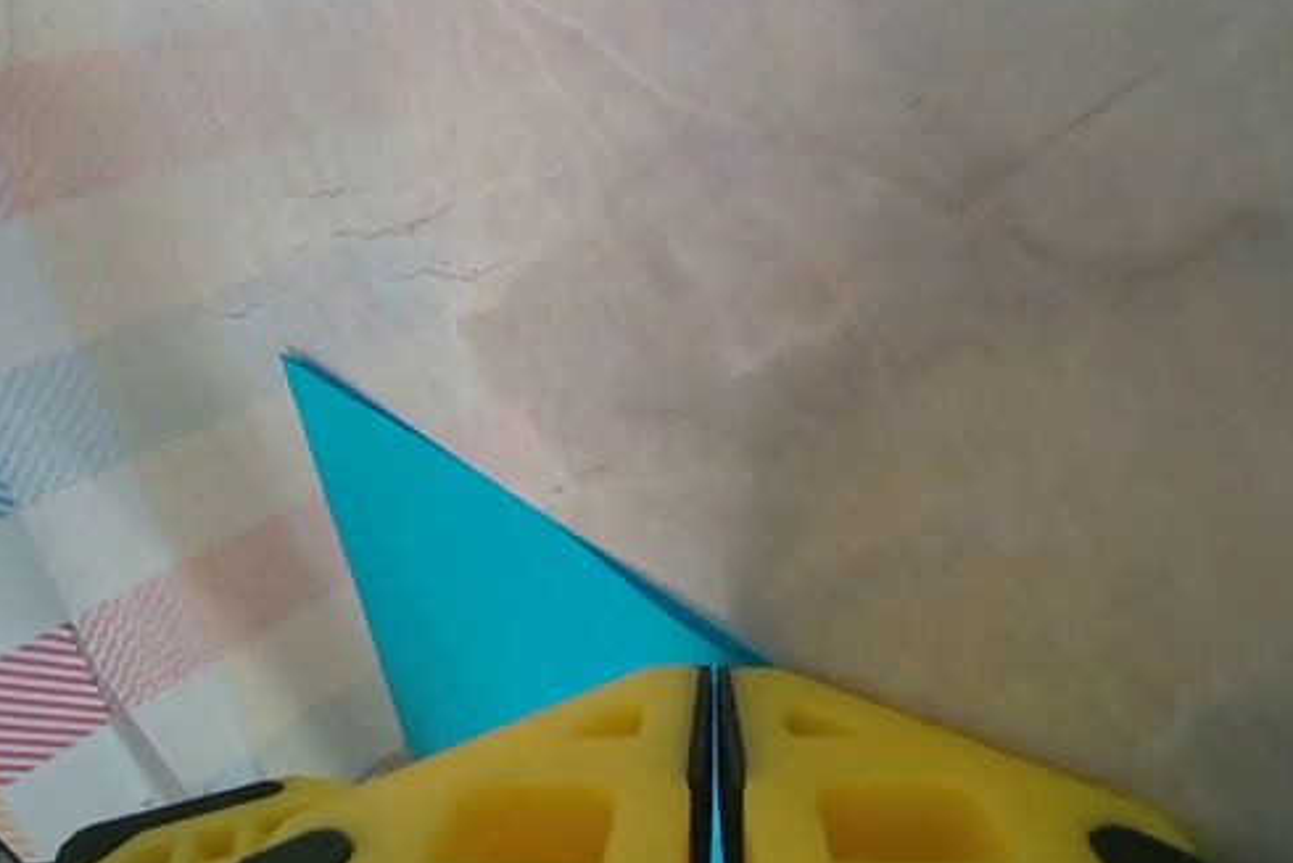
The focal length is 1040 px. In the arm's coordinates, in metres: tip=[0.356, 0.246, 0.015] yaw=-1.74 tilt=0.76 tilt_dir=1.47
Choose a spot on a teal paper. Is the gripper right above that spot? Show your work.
Teal paper: at (502, 616)
Going straight down, the gripper lands at: (747, 690)
Error right in the picture ≈ -0.042 m
Error up in the picture ≈ -0.019 m, after correcting for the viewing angle (in raw pixels, the point is above the landing spot)
Picture right, in the arm's axes = (cos(yaw), sin(yaw)) = (cos(-1.74), sin(-1.74)) = (-0.168, -0.986)
Picture up, in the arm's axes = (-sin(yaw), cos(yaw)) = (0.986, -0.168)
Move = error right × picture right + error up × picture up = -0.042 × (-0.168, -0.986) + (-0.019) × (0.986, -0.168) = (-0.012, 0.045) m
New position = tip + move = (0.356, 0.246) + (-0.012, 0.045) = (0.344, 0.291) m
Length of the move = √((-0.012)² + 0.045²) = 0.047 m
Lined up (within 0.02 m)? 0.047 ≥ 0.02, so no
